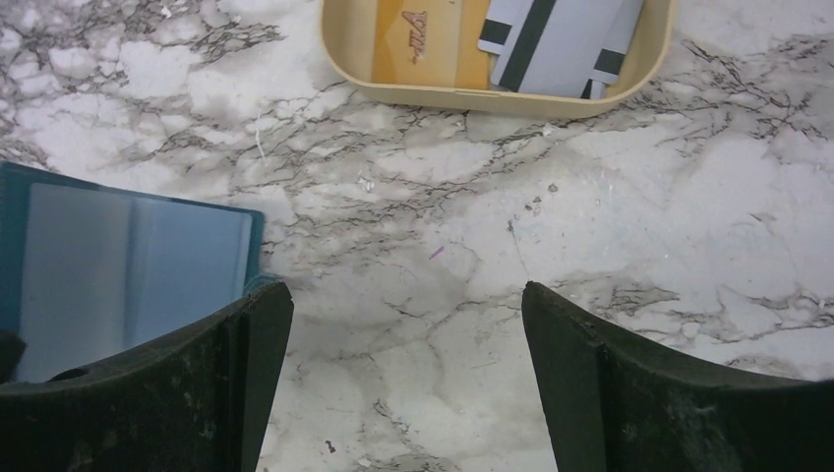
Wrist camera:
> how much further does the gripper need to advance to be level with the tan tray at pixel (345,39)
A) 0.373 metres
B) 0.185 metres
B
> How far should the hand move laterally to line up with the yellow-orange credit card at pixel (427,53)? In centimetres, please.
1.1 centimetres right
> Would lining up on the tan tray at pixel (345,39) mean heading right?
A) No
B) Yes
A
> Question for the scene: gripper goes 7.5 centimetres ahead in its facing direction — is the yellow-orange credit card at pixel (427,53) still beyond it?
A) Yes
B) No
A
